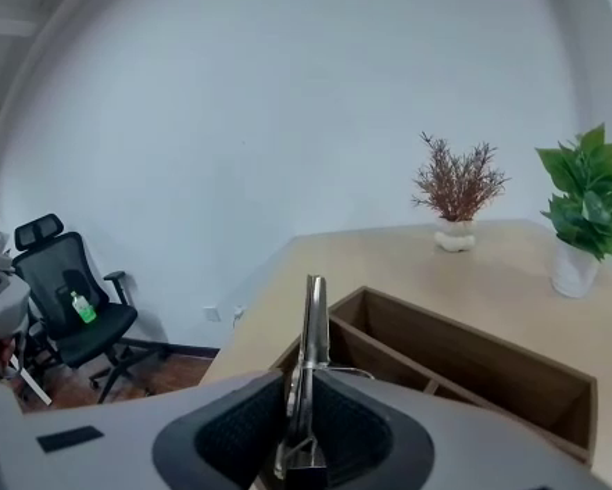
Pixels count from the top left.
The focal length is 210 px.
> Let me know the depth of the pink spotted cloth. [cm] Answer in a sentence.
I'd need a view that shows the pink spotted cloth, and this one doesn't.
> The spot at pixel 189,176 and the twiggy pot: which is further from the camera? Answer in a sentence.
Comparing how far the spot at pixel 189,176 and the twiggy pot are from the camera, the farther is the spot at pixel 189,176.
